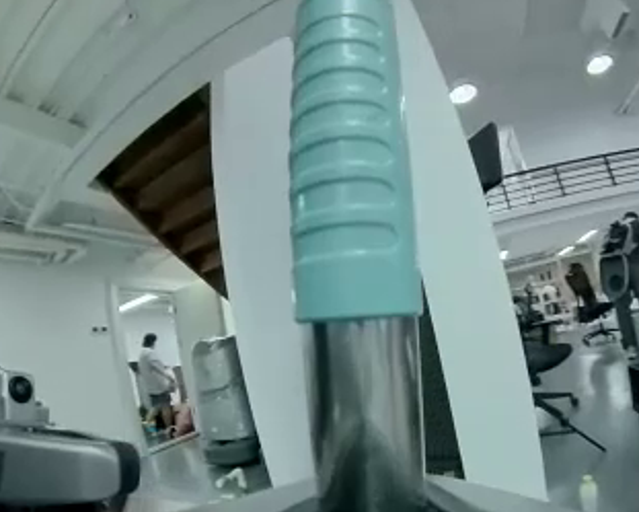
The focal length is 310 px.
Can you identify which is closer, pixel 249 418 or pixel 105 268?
pixel 249 418

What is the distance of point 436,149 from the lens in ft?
2.650

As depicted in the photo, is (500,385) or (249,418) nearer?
(500,385)

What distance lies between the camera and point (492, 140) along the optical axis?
4.728ft

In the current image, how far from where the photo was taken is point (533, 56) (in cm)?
444.6

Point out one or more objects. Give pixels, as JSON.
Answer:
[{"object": "ribbed teal grip", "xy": [354, 134]}, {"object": "shiny metal pole", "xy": [362, 424]}]

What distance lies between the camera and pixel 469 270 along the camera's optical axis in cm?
71.2

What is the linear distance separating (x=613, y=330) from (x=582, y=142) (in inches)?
170.35

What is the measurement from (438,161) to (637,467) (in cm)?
153.1

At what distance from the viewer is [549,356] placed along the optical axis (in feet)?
4.997

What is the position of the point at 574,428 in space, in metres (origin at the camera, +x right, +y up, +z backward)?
(1.171, -0.775, -0.982)

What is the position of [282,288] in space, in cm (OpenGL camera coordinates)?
(-15.2, -13.1, -128.2)

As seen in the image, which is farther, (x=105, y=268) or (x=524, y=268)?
(x=524, y=268)

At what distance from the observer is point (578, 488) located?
2.476ft

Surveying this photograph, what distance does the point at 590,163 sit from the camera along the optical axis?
16.523ft

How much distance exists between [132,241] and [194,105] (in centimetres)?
187.0

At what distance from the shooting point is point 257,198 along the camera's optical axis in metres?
1.402

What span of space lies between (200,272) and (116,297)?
140.7 cm
